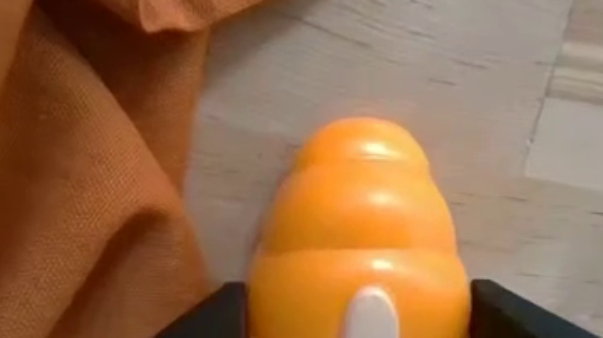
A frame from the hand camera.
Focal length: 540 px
What depth would a depth sensor at the camera report for the point at column 275, row 15 (centimeters)? Roughly is fine. Leave out the unit.
Answer: 11
How far is the point at column 213, row 238 from the point at column 56, row 102 (centimeters)? Roughly is fine. Leave out the unit.
Answer: 4
I need the actual distance from the point at column 448, row 228 to the point at column 275, row 15, not the on-screen one. In centimeters, please. Roughly is fine. Leave out the unit.
Answer: 5
Guess how far the point at column 56, row 102 is from the lens. In centimeters, please. Roughly is fine. Leave out the unit.
Answer: 9
